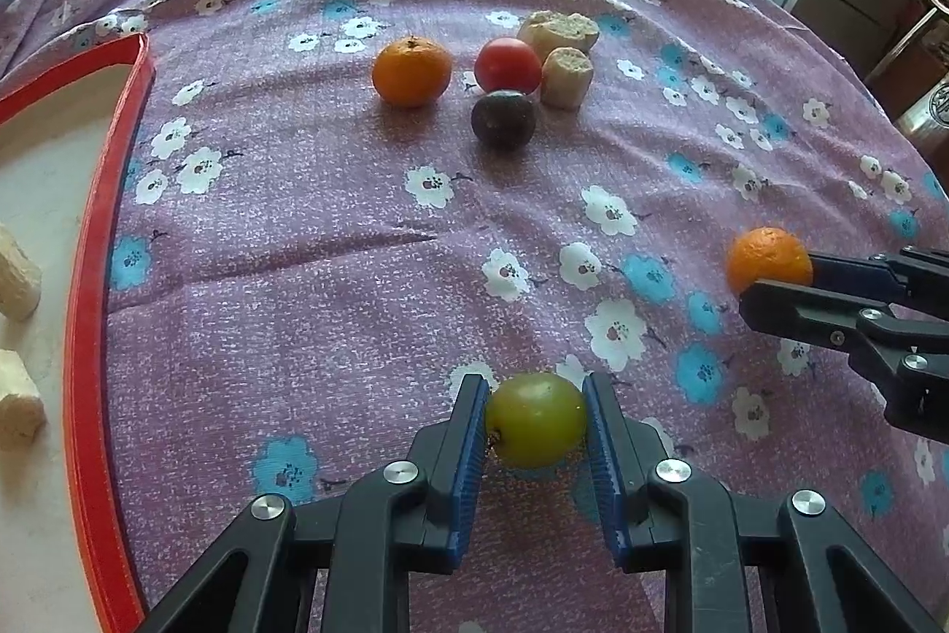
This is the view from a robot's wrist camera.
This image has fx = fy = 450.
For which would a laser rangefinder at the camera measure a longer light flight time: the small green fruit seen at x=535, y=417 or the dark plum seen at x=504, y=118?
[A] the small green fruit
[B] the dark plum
B
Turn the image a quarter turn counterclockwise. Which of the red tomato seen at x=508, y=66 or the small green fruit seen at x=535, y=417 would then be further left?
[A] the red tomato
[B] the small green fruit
A
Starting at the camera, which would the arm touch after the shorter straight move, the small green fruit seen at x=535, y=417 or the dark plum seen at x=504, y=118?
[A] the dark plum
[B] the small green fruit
B
